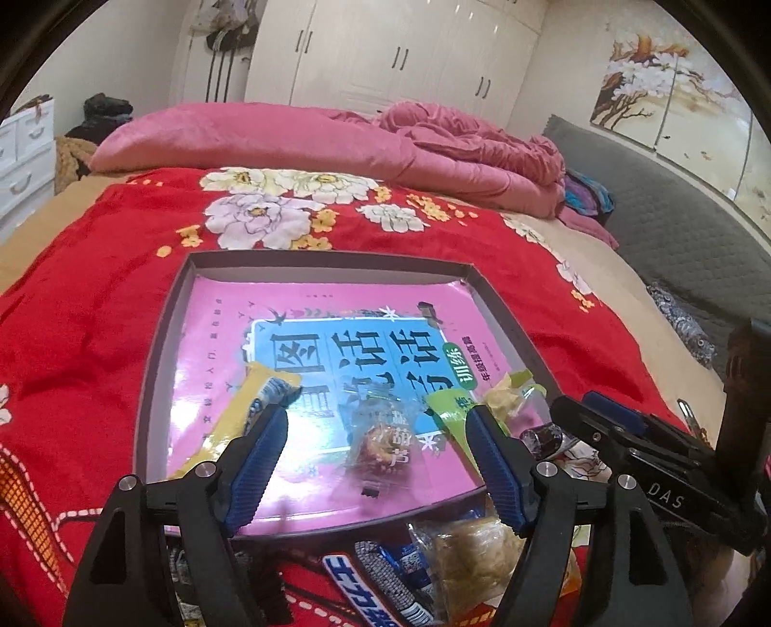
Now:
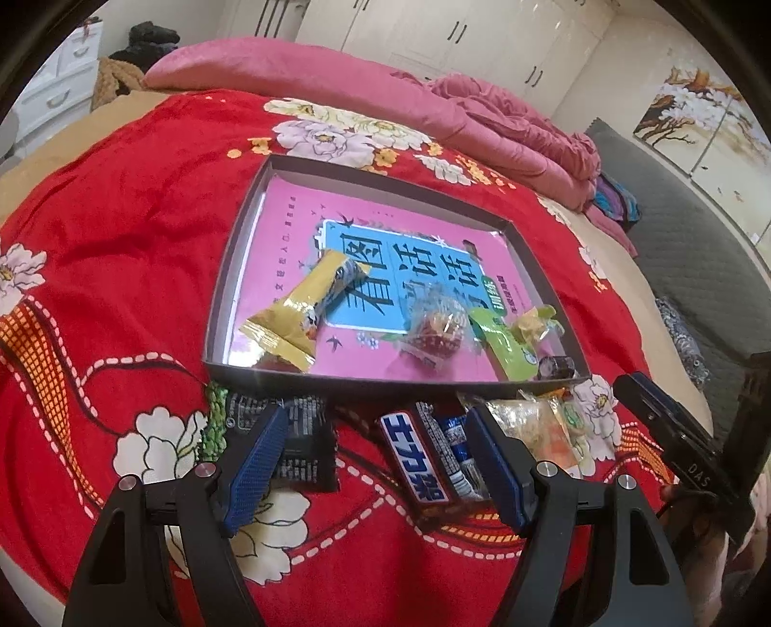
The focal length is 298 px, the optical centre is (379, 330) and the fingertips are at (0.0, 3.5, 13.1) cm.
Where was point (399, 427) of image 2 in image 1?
[341, 569]
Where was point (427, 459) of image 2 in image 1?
[375, 597]
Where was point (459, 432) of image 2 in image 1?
[414, 559]
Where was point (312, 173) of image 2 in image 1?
[237, 265]
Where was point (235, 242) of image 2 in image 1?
[155, 373]
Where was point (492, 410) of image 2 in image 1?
[446, 539]
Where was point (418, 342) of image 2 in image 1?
[359, 465]
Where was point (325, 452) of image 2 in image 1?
[270, 595]
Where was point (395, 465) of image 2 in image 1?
[346, 599]
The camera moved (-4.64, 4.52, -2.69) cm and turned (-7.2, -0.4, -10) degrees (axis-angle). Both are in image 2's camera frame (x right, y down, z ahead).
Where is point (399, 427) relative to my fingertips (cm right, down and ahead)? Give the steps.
In image 1: (341, 569)
Lens distortion: too large to triangulate
Estimated depth ≈ 15.0 cm
Right of the camera = (x − centre x) × depth ÷ focal length = (399 − 379) × 15.0 ÷ 298 = 1.0 cm
Down from the camera = (y − centre y) × depth ÷ focal length = (427 − 330) × 15.0 ÷ 298 = 4.9 cm
From the fingertips = (right, down, depth) − fingertips = (1.0, 4.9, 15.0) − (0.0, 3.5, 13.1) = (1.0, 1.4, 1.9) cm
Between the fingers? no
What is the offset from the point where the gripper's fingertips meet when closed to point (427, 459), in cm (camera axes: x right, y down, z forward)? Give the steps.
In image 1: (375, 597)
Lens distortion: too large to triangulate
Estimated depth ≈ 14.0 cm
Right of the camera ≈ 2.4 cm
Down from the camera ≈ 6.5 cm
From the fingertips = (right, down, depth) − fingertips = (2.4, 6.5, 14.0) − (0.0, 3.5, 13.1) = (2.4, 3.0, 0.9) cm
Between the fingers? no
